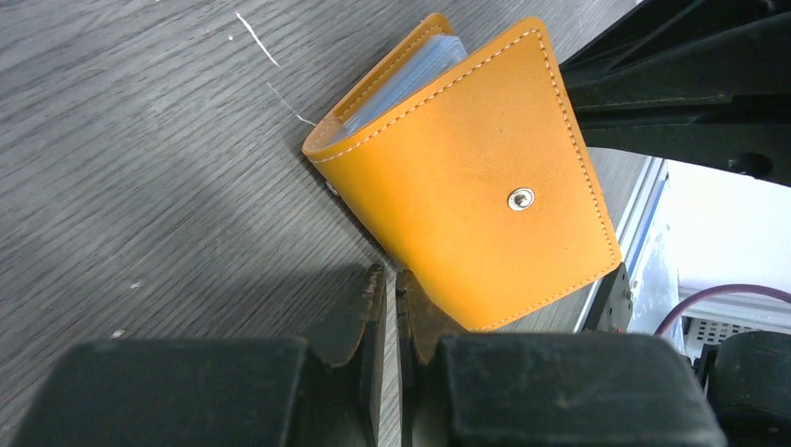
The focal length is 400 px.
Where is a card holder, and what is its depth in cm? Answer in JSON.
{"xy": [460, 174], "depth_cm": 12.2}
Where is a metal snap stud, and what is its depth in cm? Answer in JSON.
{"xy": [520, 199], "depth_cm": 13.0}
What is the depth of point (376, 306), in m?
0.111
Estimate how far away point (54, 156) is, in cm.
8.4
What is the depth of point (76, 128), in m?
0.087
